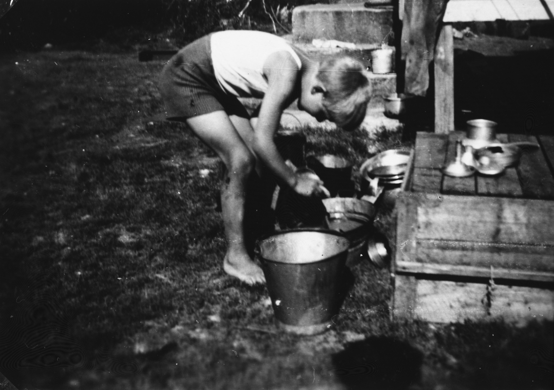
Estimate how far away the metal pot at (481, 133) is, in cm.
313.5
